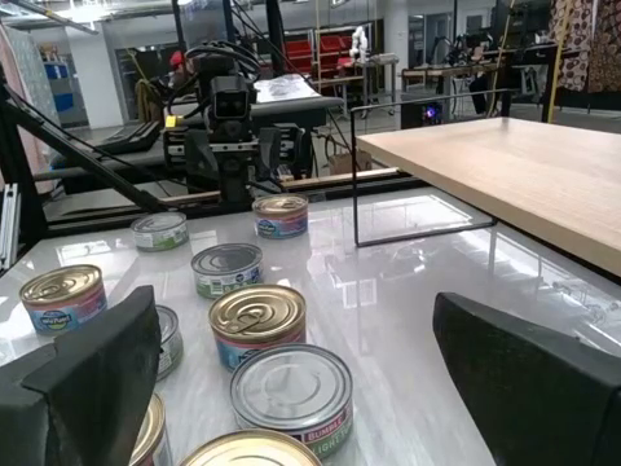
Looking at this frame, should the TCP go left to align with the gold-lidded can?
yep
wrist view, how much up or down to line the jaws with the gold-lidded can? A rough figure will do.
down 0.13 meters
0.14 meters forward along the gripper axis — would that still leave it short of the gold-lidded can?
yep
